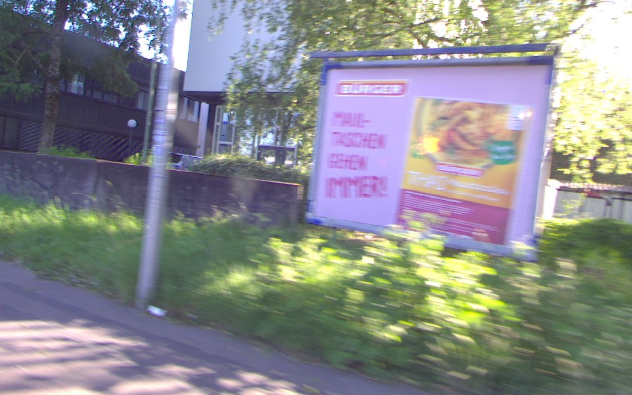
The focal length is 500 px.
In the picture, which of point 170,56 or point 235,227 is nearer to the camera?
point 170,56

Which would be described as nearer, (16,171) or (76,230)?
(76,230)

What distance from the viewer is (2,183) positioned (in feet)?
32.4

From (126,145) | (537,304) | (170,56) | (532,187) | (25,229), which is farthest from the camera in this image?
(126,145)

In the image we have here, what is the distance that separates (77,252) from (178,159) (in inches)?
1153

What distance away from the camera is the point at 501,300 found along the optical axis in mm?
5262

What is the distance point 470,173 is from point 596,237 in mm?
1898

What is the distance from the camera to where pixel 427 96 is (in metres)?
7.98

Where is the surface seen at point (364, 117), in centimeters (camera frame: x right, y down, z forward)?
(83, -132, 853)

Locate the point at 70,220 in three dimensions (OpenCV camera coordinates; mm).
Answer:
(-3641, 321, 7250)

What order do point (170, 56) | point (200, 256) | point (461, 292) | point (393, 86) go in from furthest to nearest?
point (393, 86) > point (200, 256) > point (170, 56) > point (461, 292)

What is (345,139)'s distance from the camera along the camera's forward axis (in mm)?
8729

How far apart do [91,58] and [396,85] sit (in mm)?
21163

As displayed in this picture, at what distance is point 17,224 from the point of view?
6871 millimetres

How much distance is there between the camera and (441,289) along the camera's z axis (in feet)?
14.8

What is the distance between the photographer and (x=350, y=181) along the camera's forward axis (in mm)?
8644

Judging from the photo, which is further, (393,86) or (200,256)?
(393,86)

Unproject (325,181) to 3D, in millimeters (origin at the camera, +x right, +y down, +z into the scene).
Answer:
(156, -282, 8910)

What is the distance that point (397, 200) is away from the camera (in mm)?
8207

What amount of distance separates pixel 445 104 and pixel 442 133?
454 millimetres

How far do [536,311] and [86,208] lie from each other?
286 inches

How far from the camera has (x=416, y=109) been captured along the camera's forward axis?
807 centimetres

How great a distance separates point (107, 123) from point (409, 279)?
3021 cm
